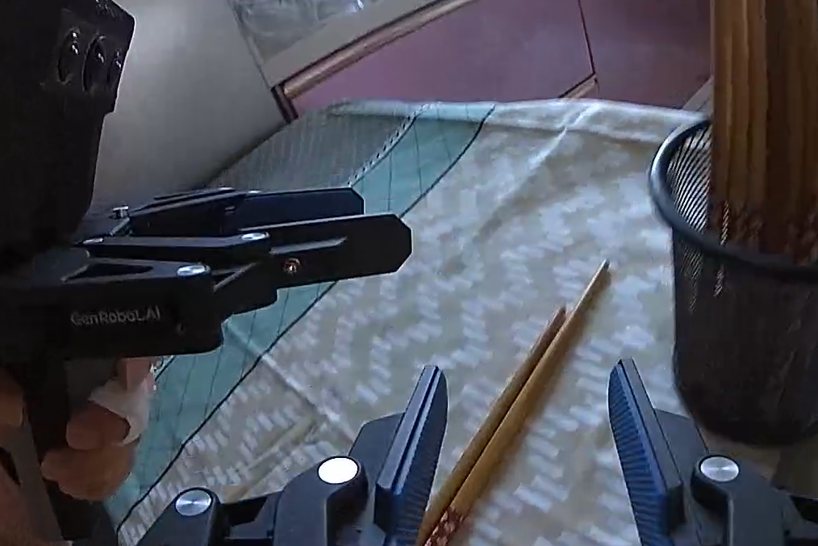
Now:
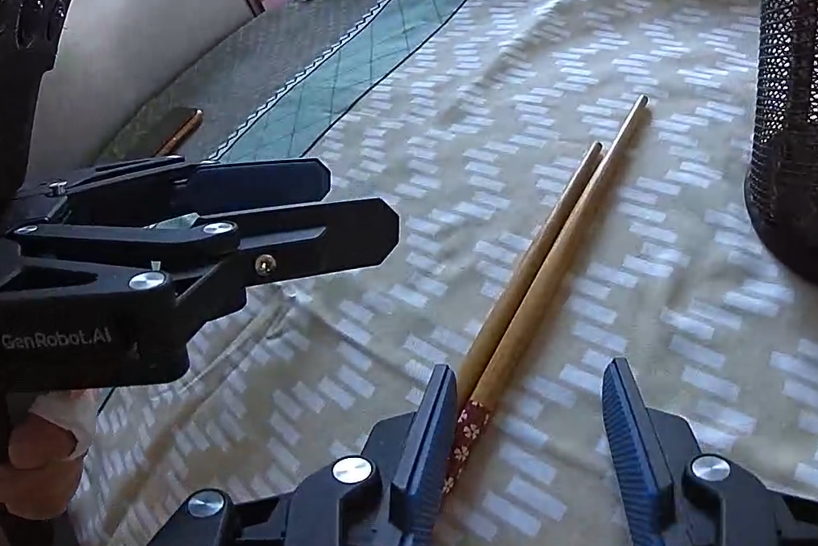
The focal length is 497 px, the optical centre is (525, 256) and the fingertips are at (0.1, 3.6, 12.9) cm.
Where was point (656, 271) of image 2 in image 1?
[591, 420]
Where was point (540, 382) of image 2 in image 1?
[501, 495]
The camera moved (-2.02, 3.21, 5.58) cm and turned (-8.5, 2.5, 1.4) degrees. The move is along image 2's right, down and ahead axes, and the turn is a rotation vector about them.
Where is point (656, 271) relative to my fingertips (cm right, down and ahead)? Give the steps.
In image 1: (591, 420)
Lens distortion: small
Corrected for the turn = (591, 420) rotated by (8.5, -2.5, -1.4) degrees = (570, 340)
Shift in x = 570 - 656 = -86 px
Pixels from centre = 570 - 525 = 45 px
Depth = (focal length × move right - pixels from centre × move ahead) / shift = (497 × (-2.02) - 45 × 5.58) / (-86) = (-1003.94 - 251.1) / (-86) = -1255.04 / (-86) = 14.6 cm
Right of the camera = (x - centre x) × depth / focal length = (656 - 525) × 14.6 / 497 = 3.8 cm
Down from the camera = (y - centre y) × depth / focal length = (271 - 256) × 14.6 / 497 = 0.4 cm
From the fingertips = (right, down, depth) - fingertips = (3.8, 0.4, 14.6) - (0.1, 3.6, 12.9) = (3.7, -3.2, 1.7) cm
Would closing now pinch that exact spot? no
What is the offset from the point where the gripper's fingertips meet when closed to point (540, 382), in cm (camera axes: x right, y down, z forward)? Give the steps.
In image 1: (501, 495)
Lens distortion: large, but it mostly cancels out here
Corrected for the turn = (501, 495) rotated by (8.5, -2.5, -1.4) degrees = (486, 411)
Shift in x = 486 - 540 = -54 px
Pixels from centre = 486 - 525 = -39 px
Depth = (focal length × move right - pixels from centre × move ahead) / shift = (497 × (-2.02) - (-39) × 5.58) / (-54) = (-1003.94 - (-217.62)) / (-54) = -786.32 / (-54) = 14.6 cm
Right of the camera = (x - centre x) × depth / focal length = (540 - 525) × 14.6 / 497 = 0.4 cm
Down from the camera = (y - centre y) × depth / focal length = (382 - 256) × 14.6 / 497 = 3.7 cm
From the fingertips = (right, down, depth) - fingertips = (0.4, 3.7, 14.6) - (0.1, 3.6, 12.9) = (0.3, 0.1, 1.7) cm
Would closing now pinch that exact spot? maybe
